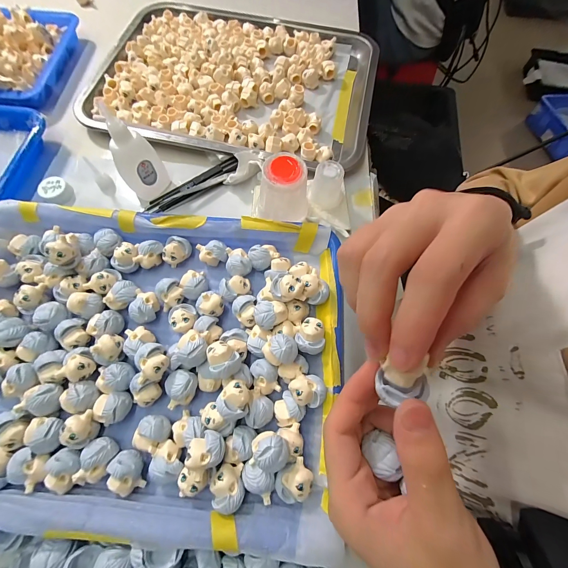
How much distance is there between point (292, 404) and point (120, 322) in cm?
16.3

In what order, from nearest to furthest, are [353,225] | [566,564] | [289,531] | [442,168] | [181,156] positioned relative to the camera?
[566,564]
[289,531]
[353,225]
[181,156]
[442,168]

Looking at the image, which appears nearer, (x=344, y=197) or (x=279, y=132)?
(x=344, y=197)

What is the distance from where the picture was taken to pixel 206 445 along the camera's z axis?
0.625 ft

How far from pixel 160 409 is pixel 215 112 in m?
0.331

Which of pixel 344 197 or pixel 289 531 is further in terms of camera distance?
pixel 344 197

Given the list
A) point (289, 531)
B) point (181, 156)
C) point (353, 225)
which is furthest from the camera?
point (181, 156)

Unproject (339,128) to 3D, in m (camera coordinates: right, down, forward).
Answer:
(0.071, -0.198, 0.352)

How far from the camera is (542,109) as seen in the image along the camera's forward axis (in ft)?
4.226

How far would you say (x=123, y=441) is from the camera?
0.220 meters

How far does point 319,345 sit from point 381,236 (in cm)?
11.6

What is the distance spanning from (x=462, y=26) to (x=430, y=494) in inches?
44.28

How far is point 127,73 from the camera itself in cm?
35.9

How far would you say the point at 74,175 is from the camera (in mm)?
316

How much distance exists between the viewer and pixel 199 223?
0.263 meters

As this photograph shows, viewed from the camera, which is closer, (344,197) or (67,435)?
(67,435)

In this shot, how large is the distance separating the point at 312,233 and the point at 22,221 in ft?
0.930

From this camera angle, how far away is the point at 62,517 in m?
0.180

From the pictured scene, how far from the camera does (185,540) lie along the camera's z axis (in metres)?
0.180

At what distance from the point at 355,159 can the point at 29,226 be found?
34.7 centimetres

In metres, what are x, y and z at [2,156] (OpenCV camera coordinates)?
(-0.317, -0.143, 0.310)

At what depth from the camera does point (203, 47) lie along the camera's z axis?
37.7 cm

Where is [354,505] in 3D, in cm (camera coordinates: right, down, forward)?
(3.2, 10.1, 12.6)
